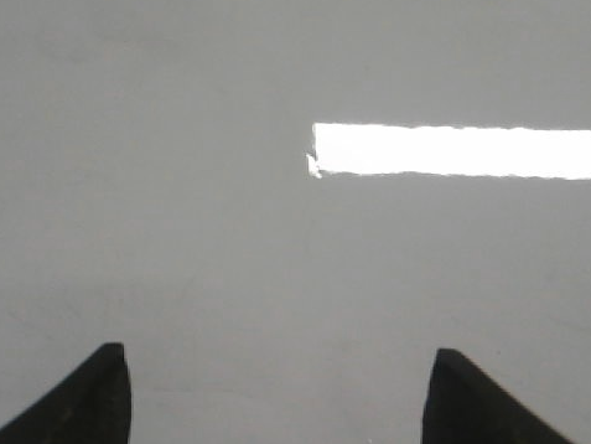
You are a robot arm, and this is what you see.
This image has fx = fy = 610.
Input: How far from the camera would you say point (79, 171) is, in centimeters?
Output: Approximately 20.2 cm.
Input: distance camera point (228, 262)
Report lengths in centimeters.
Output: Approximately 19.9 cm.
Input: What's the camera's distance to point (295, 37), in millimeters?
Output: Approximately 219 mm.
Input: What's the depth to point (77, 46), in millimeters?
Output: Approximately 212 mm.
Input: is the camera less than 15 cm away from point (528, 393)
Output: No.
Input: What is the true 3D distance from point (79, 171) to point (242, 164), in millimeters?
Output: Approximately 54 mm.
